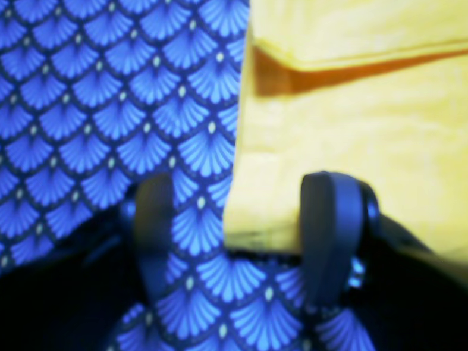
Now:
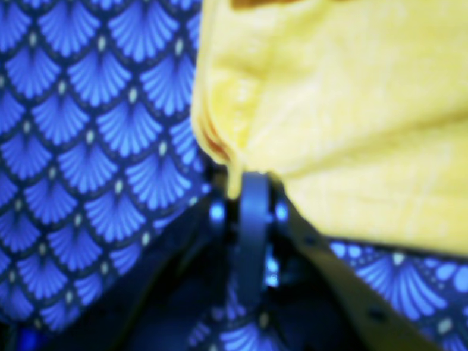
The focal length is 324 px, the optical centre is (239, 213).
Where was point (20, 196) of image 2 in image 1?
out of view
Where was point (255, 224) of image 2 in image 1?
moved
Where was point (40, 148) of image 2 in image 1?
out of view
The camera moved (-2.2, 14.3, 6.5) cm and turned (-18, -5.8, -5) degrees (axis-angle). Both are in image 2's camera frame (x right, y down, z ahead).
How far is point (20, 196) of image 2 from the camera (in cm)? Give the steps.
Same point in image 1: out of view, so can't triangulate
Depth by eye ≈ 16.3 cm
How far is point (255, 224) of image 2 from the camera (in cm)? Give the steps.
Same point in image 1: it moved, so can't triangulate
Depth by eye ≈ 9.7 cm
